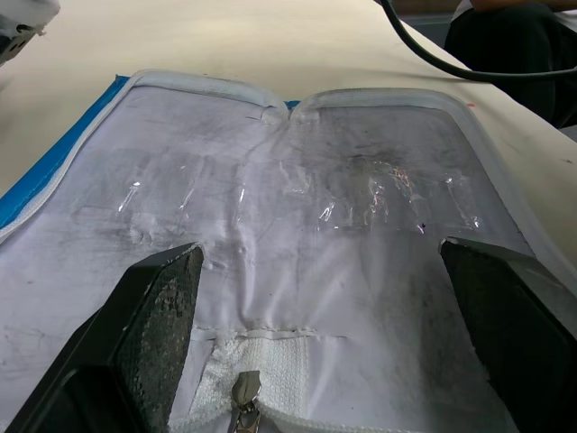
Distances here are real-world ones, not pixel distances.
<question>distance between the spot at (465, 102) and the spot at (499, 226)?</question>
<answer>Approx. 110 mm.</answer>
<question>Which has the larger depth value, the spot at (465, 183) or the spot at (191, 327)?</question>
<answer>The spot at (465, 183).</answer>
<question>Is the spot at (465, 102) less than 90 mm out from the lens? Answer yes or no.</question>
<answer>No.</answer>
<question>What depth would a depth sensor at the camera report for the spot at (117, 185)?</question>
<answer>Approx. 124 mm.</answer>
